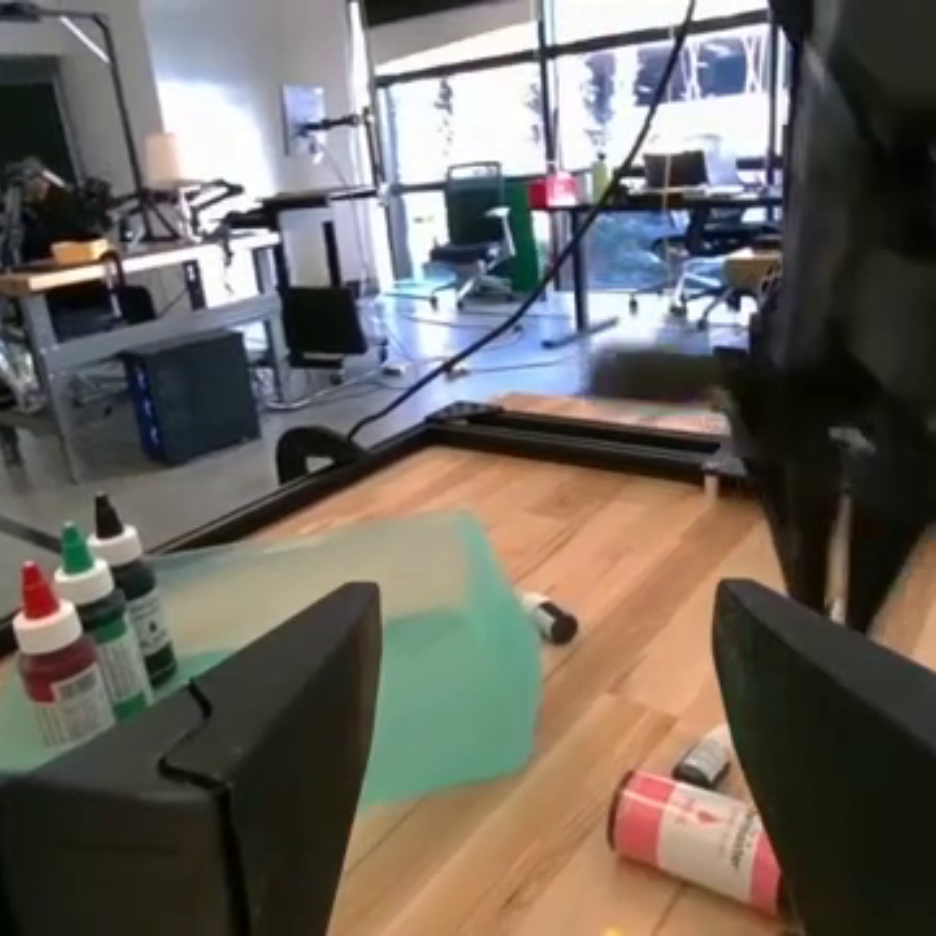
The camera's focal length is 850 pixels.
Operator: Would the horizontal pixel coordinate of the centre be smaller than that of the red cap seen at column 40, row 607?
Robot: no
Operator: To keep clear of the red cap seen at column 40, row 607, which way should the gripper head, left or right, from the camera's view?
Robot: right
